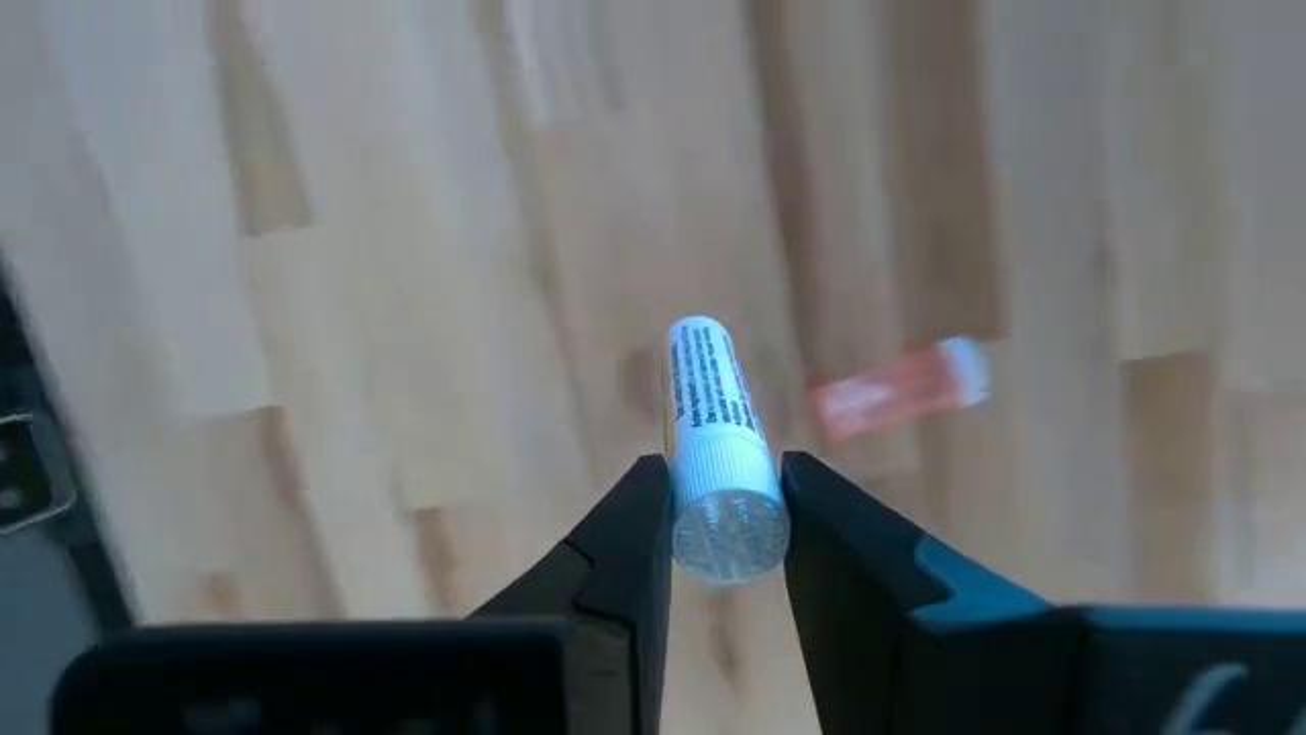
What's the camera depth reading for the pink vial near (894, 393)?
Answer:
276 millimetres
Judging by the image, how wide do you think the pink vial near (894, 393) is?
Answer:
25 millimetres
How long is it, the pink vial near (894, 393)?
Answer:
75 millimetres
